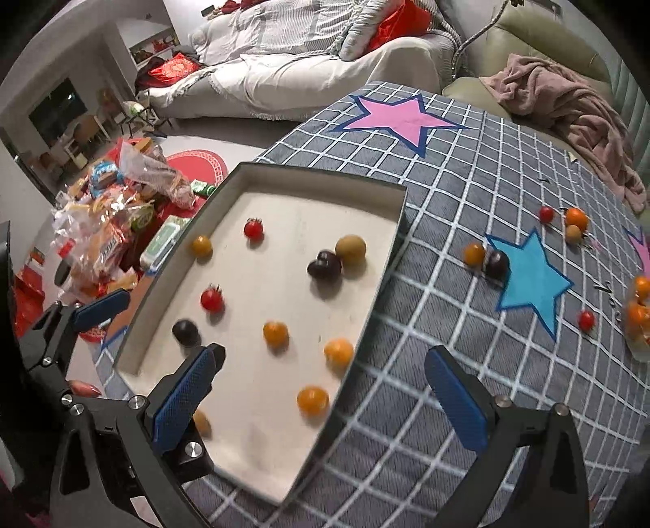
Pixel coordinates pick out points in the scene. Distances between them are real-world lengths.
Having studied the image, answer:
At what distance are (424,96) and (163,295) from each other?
580 millimetres

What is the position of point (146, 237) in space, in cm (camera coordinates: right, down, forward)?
(-43.3, -10.1, 51.4)

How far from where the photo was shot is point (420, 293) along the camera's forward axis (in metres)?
0.21

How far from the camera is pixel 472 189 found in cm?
25.3

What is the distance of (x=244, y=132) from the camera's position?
143.2cm

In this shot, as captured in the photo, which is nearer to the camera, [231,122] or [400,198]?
[400,198]

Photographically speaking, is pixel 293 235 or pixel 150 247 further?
pixel 150 247

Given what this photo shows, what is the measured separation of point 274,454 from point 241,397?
55mm

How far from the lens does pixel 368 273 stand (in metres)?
0.22

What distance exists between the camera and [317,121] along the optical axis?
1.192ft

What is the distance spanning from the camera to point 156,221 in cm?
53.7

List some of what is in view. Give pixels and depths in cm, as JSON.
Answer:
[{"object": "orange", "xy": [312, 399], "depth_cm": 16.2}, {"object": "white-floored tray", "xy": [316, 179], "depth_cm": 26.0}, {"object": "dark plum", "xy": [497, 264], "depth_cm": 18.9}]

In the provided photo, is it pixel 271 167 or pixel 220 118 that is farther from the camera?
pixel 220 118

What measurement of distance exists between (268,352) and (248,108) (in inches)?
57.62

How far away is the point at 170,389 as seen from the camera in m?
0.08

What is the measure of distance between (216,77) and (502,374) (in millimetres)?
1840

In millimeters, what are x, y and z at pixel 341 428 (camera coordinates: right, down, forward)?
(17, 115, 166)

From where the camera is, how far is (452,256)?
8.57 inches
